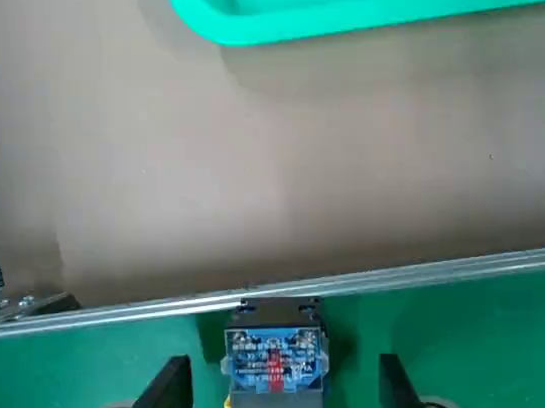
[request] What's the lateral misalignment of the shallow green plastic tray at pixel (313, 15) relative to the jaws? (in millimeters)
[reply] Right: 10mm
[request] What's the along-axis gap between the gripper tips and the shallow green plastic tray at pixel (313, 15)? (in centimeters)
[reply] 4.7cm
